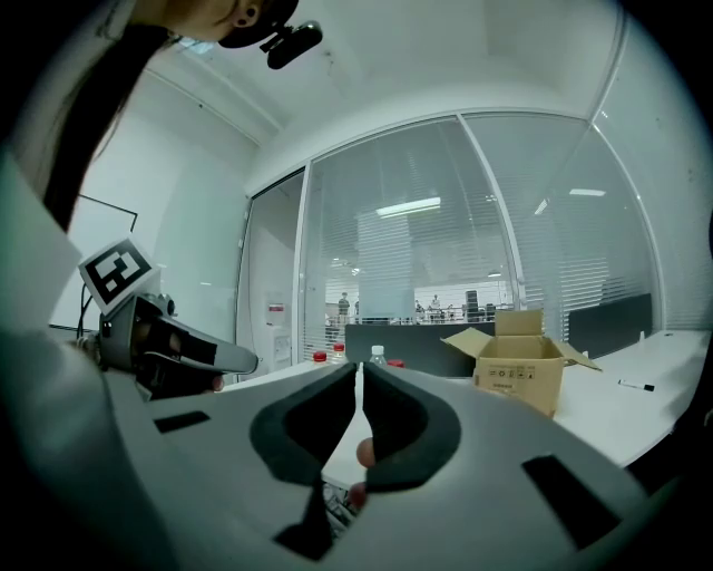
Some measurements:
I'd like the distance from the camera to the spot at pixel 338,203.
I'd estimate 43.5 in.
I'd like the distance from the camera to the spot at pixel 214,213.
I'd estimate 51.3 in.
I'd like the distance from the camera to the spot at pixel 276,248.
I'd estimate 76.9 in.
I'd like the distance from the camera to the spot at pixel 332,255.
I'd estimate 41.7 in.
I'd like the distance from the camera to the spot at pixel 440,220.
I'd estimate 32.0 in.
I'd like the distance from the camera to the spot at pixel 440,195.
I'd estimate 32.6 in.
